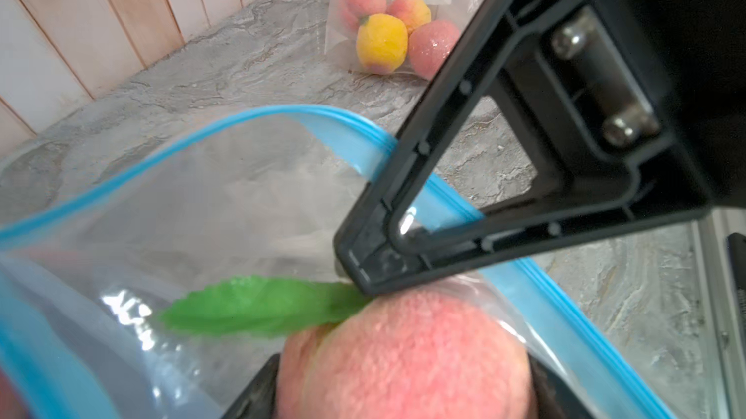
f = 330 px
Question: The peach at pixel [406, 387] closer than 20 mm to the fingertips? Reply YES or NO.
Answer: NO.

